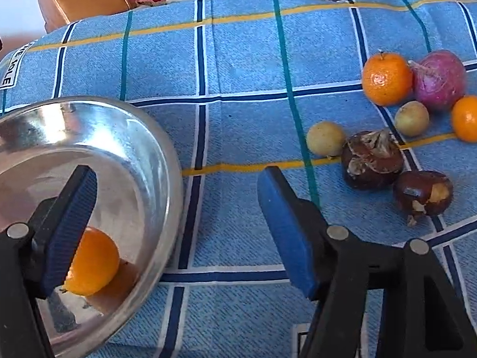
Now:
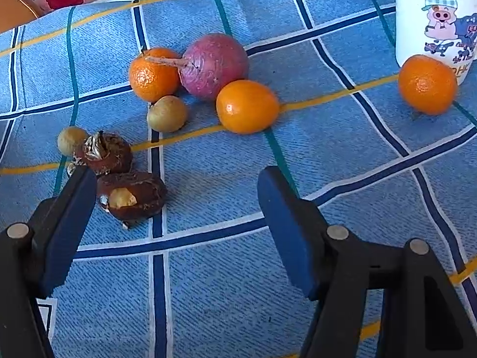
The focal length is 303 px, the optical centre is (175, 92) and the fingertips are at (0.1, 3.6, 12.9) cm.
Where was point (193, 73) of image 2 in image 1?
[437, 83]
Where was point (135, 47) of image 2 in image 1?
[355, 48]
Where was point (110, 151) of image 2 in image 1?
[394, 150]
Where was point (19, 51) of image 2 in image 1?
[210, 27]
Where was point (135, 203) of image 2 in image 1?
[447, 197]
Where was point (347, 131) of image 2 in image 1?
out of view
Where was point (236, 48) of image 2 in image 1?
[460, 66]
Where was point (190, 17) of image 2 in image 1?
[400, 29]
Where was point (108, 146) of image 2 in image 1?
[391, 143]
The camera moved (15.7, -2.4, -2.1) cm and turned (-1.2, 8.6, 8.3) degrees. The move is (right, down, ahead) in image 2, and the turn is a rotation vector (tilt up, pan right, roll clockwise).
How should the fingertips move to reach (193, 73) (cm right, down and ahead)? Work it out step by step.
Same point in image 1: (437, 83)
Lens distortion: too large to triangulate
Estimated depth ≈ 21.5 cm
Right of the camera = (x - centre x) · depth / focal length = (193 - 175) · 21.5 / 303 = 1.3 cm
Down from the camera = (y - centre y) · depth / focal length = (73 - 92) · 21.5 / 303 = -1.3 cm
From the fingertips = (right, down, depth) - fingertips = (1.3, -1.3, 21.5) - (0.1, 3.6, 12.9) = (1.2, -4.9, 8.6) cm
Between the fingers? no
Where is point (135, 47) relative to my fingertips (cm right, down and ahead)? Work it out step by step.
Same point in image 1: (355, 48)
Lens distortion: too large to triangulate
Estimated depth ≈ 28.1 cm
Right of the camera = (x - centre x) · depth / focal length = (135 - 175) · 28.1 / 303 = -3.7 cm
Down from the camera = (y - centre y) · depth / focal length = (47 - 92) · 28.1 / 303 = -4.2 cm
From the fingertips = (right, down, depth) - fingertips = (-3.7, -4.2, 28.1) - (0.1, 3.6, 12.9) = (-3.8, -7.8, 15.2) cm
Between the fingers? no
